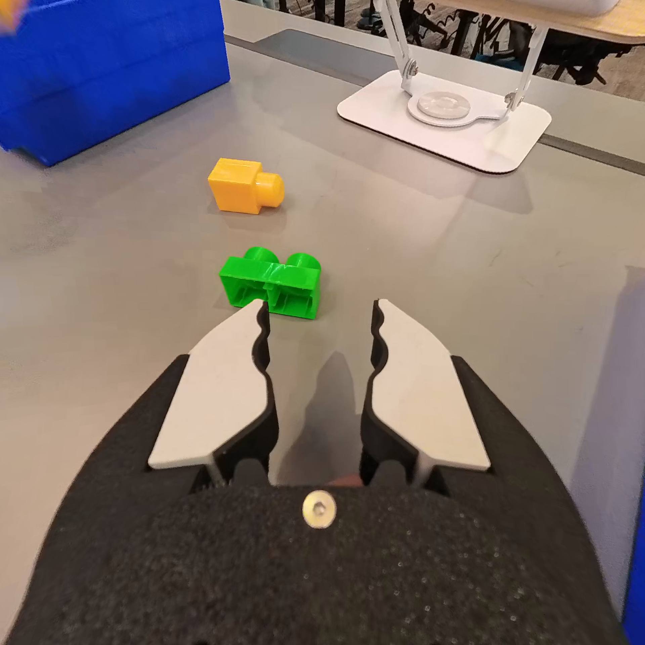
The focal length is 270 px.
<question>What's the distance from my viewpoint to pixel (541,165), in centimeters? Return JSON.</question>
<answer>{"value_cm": 28.6}</answer>
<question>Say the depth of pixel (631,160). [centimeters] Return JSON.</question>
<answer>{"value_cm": 28.9}</answer>
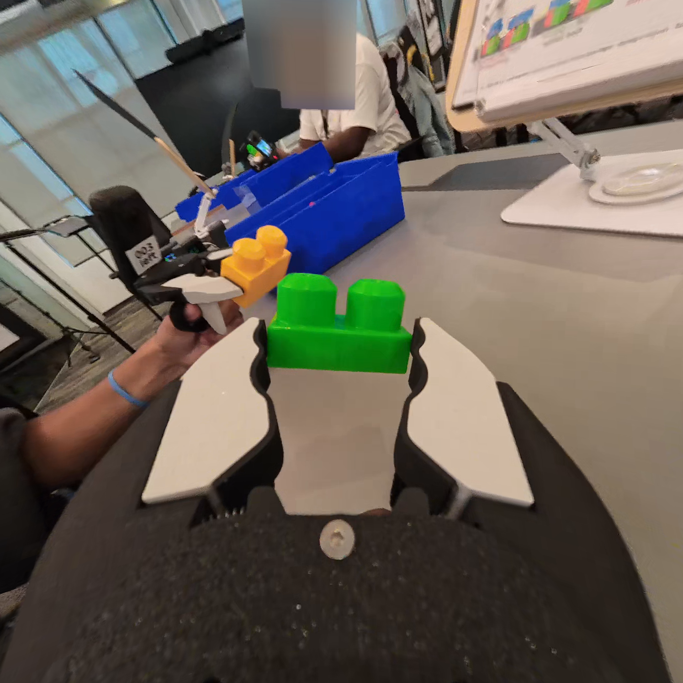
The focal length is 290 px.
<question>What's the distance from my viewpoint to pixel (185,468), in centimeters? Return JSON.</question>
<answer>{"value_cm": 6.4}</answer>
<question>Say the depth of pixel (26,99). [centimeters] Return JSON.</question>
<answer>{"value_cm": 328.9}</answer>
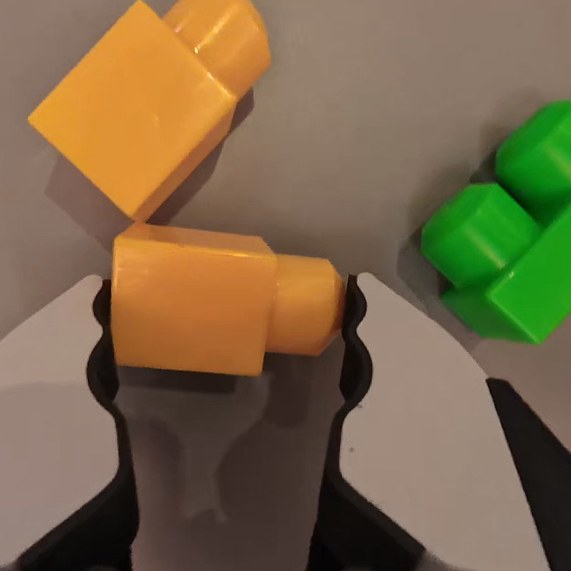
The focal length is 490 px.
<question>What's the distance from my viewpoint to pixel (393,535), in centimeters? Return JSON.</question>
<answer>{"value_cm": 6.4}</answer>
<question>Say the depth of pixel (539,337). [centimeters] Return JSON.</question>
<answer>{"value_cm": 13.4}</answer>
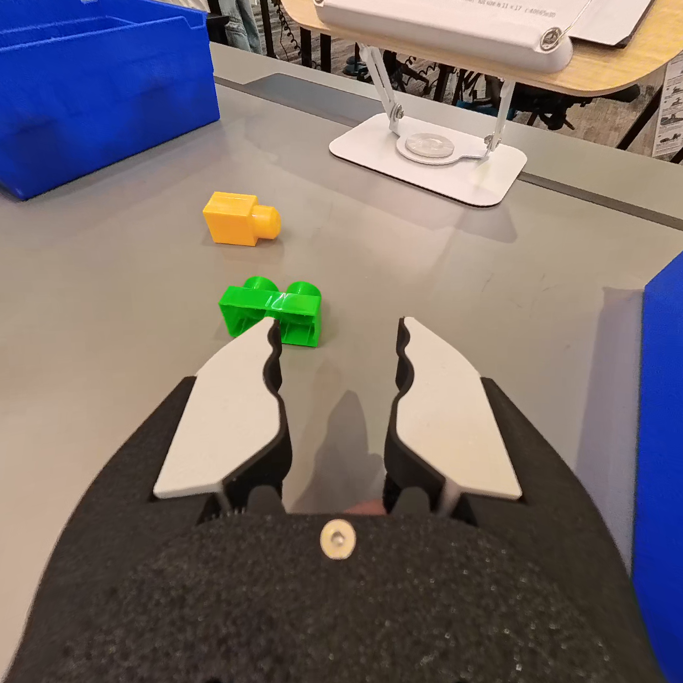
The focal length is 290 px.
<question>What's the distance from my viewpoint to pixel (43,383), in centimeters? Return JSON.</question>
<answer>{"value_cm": 18.1}</answer>
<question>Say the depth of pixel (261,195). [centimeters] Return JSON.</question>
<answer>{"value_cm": 31.1}</answer>
